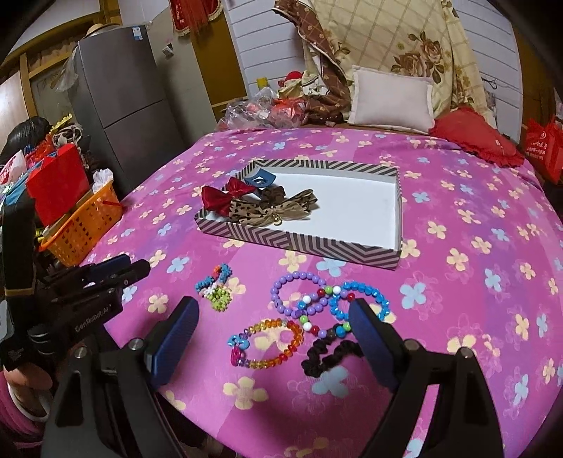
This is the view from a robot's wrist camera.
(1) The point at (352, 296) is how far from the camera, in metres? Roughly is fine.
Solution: 0.22 m
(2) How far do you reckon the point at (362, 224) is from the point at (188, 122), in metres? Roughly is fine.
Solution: 1.84 m
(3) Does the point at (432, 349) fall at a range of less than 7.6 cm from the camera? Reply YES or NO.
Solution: NO
